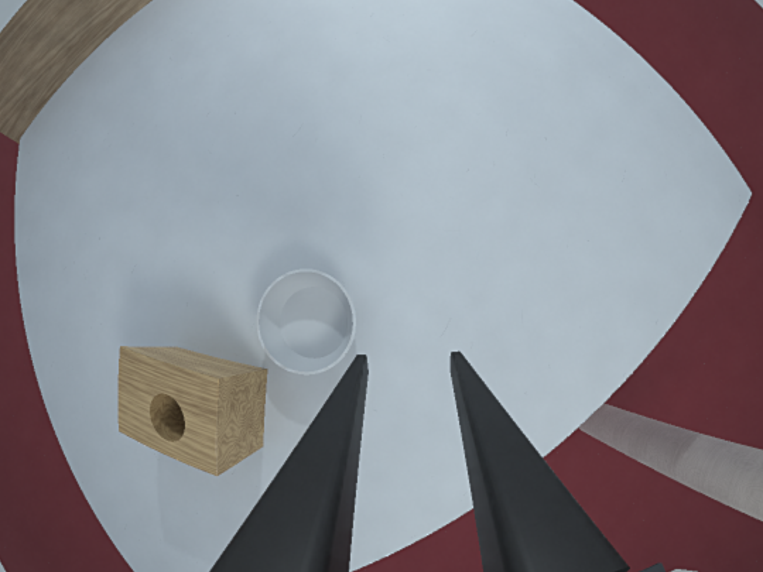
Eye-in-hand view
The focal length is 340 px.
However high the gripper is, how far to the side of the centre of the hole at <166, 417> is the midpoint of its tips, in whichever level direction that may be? 16cm
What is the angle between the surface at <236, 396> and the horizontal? 90 deg
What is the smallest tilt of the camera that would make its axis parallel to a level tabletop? 80 deg
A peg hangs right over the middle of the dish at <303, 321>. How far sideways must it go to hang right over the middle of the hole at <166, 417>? 11cm
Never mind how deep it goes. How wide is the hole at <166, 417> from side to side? 3cm
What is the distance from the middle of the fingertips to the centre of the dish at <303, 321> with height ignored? 7cm
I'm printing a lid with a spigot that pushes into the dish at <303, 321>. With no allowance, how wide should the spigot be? 7cm
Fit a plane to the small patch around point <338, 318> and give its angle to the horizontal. 1 deg
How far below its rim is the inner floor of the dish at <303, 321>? 2cm
